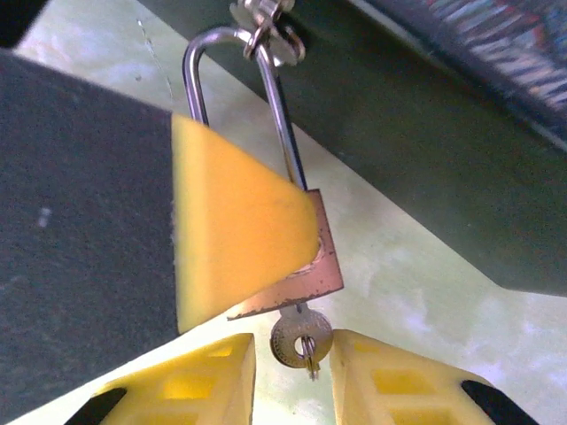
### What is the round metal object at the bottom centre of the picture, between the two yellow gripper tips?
It is the round head of a key.

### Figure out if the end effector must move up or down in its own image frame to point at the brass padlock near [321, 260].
up

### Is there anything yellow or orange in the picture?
Yes, there are yellow-orange pieces in the picture.

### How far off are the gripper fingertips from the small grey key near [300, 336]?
approximately 0.3 inches

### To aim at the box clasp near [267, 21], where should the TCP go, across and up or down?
0.2 inches left and 3.1 inches up

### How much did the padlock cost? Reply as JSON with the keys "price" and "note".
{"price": null, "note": "The photo does not show what the padlock cost."}

